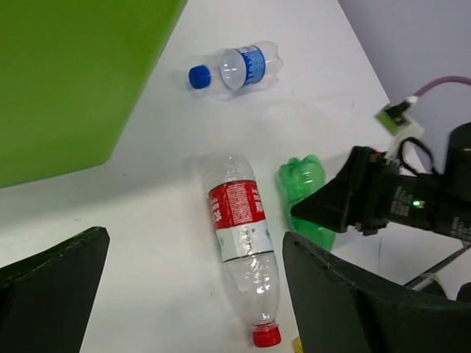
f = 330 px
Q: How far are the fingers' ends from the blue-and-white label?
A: ~40.0 centimeters
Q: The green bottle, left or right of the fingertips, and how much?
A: right by 13.4 centimeters
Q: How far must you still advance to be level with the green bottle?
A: ~22.8 centimeters
